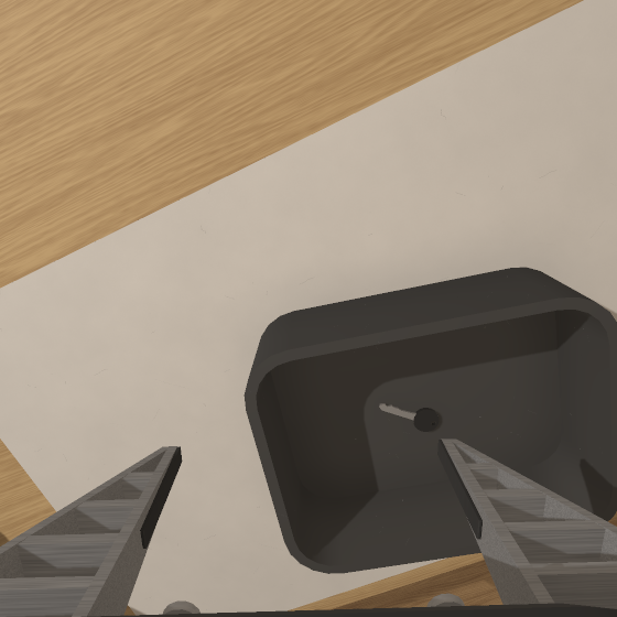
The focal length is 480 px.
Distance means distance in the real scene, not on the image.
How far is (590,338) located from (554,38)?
18.4 cm

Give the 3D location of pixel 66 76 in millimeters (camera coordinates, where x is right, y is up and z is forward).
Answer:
(-152, 146, 301)

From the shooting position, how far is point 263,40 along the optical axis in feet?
0.96

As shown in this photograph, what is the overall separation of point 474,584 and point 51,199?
152.2 cm

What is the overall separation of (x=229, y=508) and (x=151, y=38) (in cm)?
35.4

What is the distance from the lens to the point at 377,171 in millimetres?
315

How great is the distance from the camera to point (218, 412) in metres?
0.38

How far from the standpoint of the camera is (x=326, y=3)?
0.29 meters

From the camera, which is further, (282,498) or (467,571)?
(467,571)

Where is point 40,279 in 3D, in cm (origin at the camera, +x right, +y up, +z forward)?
(-19.3, 2.1, 34.3)

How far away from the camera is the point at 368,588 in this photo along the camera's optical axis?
0.43m

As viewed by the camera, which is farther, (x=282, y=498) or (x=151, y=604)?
(x=151, y=604)

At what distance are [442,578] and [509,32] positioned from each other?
147.1 cm

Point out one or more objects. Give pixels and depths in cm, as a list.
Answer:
- bin [478, 390]: 36.1 cm
- key [418, 417]: 36.6 cm

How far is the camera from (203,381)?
0.37 meters

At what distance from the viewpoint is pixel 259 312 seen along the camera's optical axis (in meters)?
0.35

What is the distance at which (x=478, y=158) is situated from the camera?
0.31m

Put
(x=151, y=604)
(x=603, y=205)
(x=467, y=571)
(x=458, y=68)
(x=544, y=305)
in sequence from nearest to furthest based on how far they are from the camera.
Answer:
(x=544, y=305) < (x=458, y=68) < (x=603, y=205) < (x=151, y=604) < (x=467, y=571)
